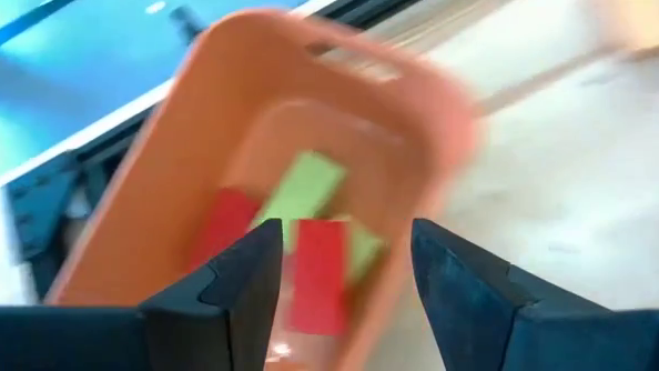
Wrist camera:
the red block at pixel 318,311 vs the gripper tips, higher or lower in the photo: Lower.
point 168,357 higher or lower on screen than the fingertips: Lower.
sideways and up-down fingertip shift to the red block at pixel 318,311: 10 millimeters to the left and 77 millimeters down.
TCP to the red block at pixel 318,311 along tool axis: 57 millimeters.
